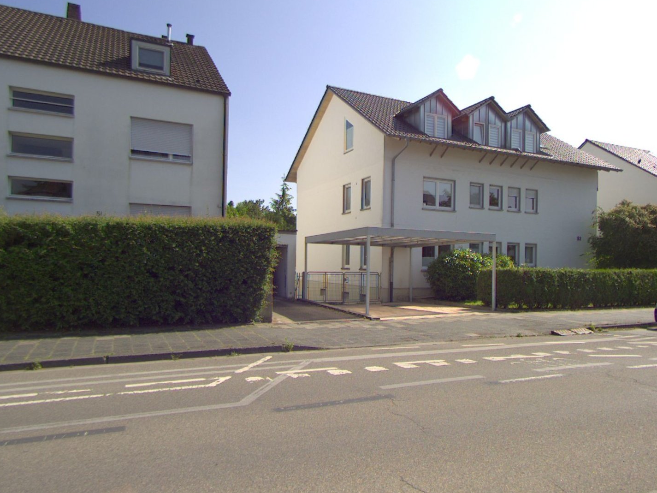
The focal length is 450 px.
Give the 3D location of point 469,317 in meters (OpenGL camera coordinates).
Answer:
(3.96, -1.92, -12.75)

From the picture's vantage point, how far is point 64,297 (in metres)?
9.24

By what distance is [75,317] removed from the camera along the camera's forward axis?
9657mm

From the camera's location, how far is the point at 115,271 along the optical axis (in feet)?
31.6

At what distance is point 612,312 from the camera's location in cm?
1435

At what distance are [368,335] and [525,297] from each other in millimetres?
8855

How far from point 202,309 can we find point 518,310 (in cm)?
972

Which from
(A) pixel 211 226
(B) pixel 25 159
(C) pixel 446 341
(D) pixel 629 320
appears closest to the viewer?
(C) pixel 446 341

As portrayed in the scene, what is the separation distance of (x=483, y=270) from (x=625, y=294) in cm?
653

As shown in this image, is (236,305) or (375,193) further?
(375,193)

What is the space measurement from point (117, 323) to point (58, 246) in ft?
6.21

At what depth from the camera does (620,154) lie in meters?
31.5

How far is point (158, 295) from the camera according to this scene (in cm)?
1004

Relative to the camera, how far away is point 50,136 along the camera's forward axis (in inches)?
629

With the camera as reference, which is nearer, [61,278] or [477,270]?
[61,278]

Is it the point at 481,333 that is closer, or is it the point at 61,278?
the point at 61,278

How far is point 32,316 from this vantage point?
30.4ft

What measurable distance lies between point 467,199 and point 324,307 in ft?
37.9

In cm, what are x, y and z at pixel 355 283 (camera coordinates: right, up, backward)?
(129, -173, -2202)

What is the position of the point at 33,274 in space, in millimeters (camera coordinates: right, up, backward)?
(-5853, -539, -8941)

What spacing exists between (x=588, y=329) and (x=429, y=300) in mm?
6971

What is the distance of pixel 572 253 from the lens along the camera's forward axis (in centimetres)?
2538

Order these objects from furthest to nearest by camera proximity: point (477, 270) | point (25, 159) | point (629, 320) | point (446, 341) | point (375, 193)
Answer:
point (375, 193) > point (477, 270) > point (25, 159) > point (629, 320) > point (446, 341)
